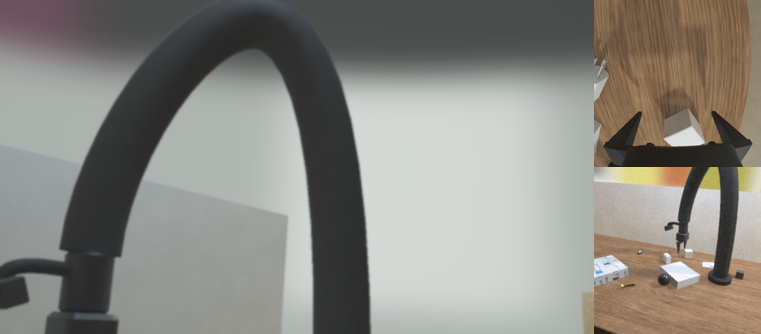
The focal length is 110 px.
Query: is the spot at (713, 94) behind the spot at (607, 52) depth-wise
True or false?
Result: true
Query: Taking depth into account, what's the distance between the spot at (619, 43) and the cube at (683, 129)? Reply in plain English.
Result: ~11.8 centimetres
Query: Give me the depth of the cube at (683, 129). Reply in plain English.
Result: Close to 11.4 centimetres.
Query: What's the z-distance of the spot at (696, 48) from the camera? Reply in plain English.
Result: Looks like 11.9 centimetres.
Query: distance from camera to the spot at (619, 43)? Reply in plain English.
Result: 11.3 centimetres, roughly.
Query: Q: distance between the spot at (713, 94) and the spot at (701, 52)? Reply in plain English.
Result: It comes to 5.5 centimetres.
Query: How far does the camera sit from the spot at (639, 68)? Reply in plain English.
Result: Depth: 12.5 centimetres.
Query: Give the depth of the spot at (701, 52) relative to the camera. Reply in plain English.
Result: The depth is 12.1 centimetres.
